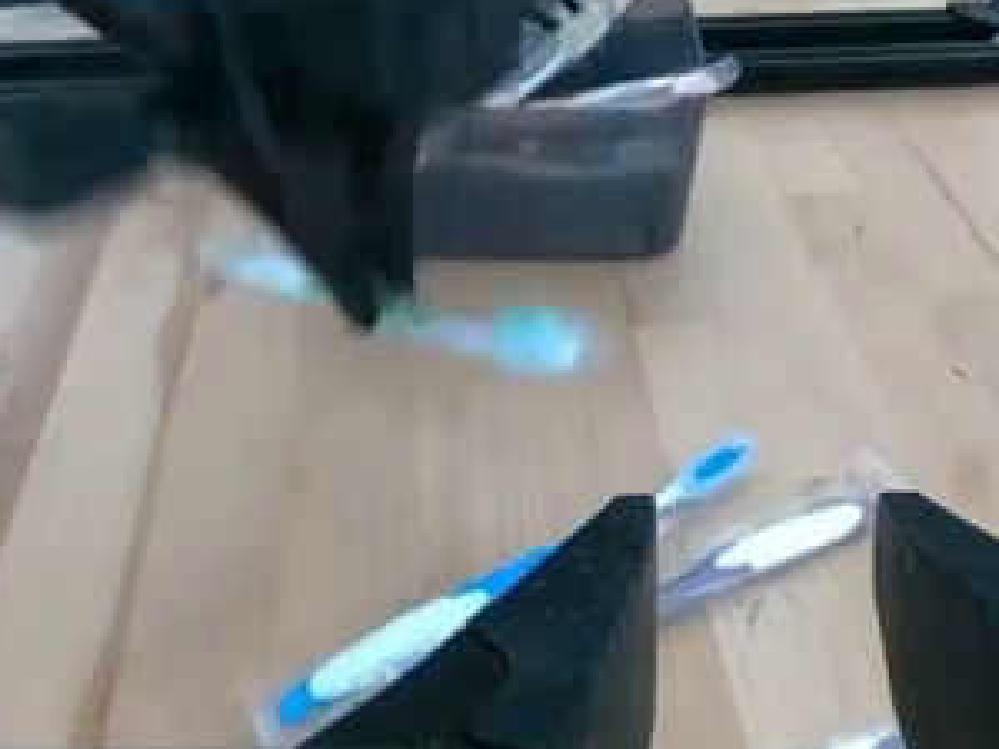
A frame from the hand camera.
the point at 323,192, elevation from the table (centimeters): 12.9
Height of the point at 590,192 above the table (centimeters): 3.5
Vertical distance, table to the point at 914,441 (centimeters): 0.0
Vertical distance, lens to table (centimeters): 29.5
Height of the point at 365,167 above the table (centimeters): 13.2
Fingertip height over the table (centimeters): 21.1
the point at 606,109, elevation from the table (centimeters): 7.6
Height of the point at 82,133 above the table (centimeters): 17.0
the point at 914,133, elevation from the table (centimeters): 0.0
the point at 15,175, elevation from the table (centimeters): 16.6
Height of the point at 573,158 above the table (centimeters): 5.3
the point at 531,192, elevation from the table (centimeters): 3.6
